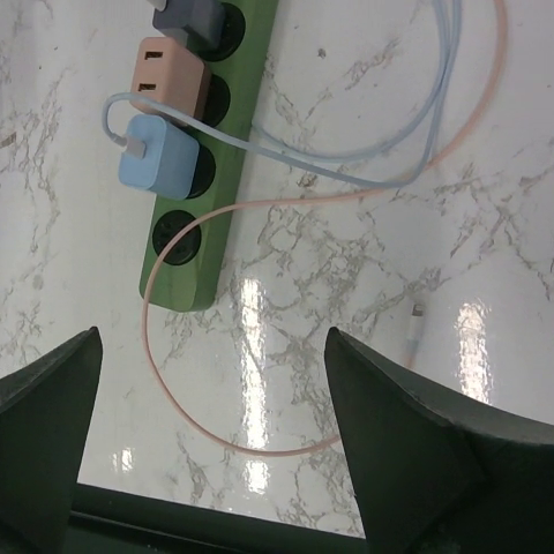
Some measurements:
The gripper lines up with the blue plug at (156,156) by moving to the left.
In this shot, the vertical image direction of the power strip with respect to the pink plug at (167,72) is down.
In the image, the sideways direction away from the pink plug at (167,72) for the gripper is right.
